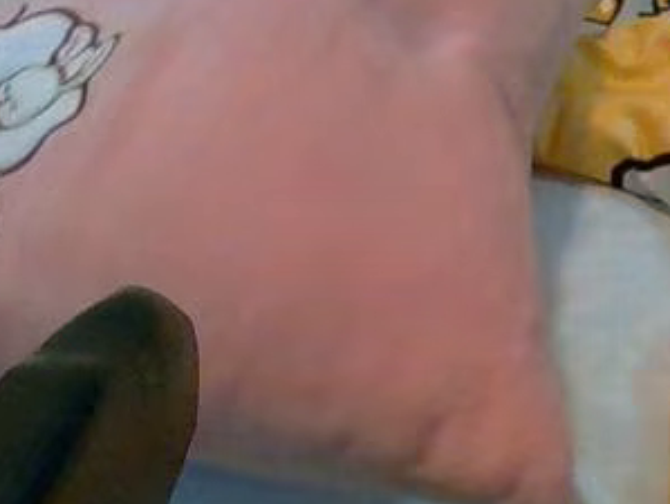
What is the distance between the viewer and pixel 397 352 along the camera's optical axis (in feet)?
0.746

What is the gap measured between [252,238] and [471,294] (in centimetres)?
5.9

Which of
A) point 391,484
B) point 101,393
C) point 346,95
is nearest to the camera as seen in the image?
point 101,393

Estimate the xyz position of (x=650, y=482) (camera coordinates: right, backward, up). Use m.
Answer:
(0.104, -0.294, -0.077)

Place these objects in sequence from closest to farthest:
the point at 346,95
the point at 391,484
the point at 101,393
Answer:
the point at 101,393 < the point at 391,484 < the point at 346,95

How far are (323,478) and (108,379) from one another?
16.0 centimetres

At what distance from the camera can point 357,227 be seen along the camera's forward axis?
0.802ft

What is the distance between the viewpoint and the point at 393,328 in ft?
0.756

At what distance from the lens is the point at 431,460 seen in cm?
22.0

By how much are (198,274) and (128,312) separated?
0.450ft

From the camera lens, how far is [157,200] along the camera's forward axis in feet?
0.801

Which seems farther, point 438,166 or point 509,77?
point 509,77

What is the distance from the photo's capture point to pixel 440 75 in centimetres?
29.8

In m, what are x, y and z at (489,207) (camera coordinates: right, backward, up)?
(0.044, -0.259, 0.013)

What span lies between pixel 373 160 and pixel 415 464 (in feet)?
0.287

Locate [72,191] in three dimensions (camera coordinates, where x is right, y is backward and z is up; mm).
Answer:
(-70, -250, 16)

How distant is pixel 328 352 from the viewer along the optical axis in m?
0.227

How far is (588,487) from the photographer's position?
0.301 meters

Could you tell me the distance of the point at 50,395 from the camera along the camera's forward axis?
0.076 metres

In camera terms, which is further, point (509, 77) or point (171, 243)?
point (509, 77)

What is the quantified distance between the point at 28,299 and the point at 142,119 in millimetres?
58

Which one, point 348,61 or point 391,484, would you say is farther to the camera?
point 348,61

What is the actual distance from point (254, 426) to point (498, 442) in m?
0.060
